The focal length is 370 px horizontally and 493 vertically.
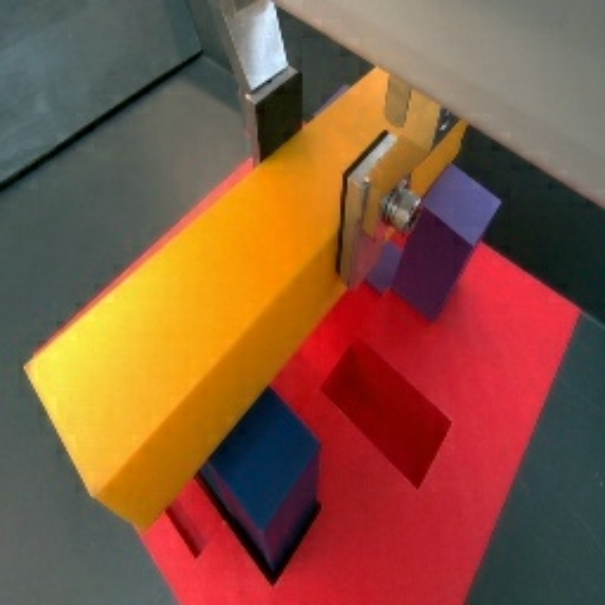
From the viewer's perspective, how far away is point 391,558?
0.160 m

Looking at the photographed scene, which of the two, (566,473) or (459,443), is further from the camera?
(566,473)

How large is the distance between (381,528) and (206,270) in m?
0.120

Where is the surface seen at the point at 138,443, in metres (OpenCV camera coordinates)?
(-0.038, 0.025, 0.088)

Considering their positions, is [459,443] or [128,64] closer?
[459,443]

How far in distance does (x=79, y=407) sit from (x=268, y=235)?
6.4 centimetres

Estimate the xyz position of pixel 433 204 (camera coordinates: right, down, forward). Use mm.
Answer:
(68, -36, 181)

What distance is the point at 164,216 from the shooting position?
0.338 m

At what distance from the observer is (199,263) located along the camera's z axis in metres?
0.113

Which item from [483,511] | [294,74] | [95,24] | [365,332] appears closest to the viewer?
[294,74]

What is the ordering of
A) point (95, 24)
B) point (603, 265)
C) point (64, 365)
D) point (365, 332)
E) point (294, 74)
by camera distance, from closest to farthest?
point (64, 365), point (294, 74), point (365, 332), point (603, 265), point (95, 24)

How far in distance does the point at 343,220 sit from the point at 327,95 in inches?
10.95

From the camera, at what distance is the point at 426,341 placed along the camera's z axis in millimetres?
210

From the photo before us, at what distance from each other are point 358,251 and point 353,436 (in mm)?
92

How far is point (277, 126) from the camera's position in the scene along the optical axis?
0.441ft

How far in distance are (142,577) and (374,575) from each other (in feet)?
0.438

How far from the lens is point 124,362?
0.318 feet

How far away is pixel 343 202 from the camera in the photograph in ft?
0.375

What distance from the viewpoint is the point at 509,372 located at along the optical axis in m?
0.199

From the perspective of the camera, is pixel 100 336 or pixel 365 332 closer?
pixel 100 336

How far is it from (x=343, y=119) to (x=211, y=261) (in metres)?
0.075

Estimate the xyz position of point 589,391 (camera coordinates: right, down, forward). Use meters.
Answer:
(0.202, 0.046, 0.252)

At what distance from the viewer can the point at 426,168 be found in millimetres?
164
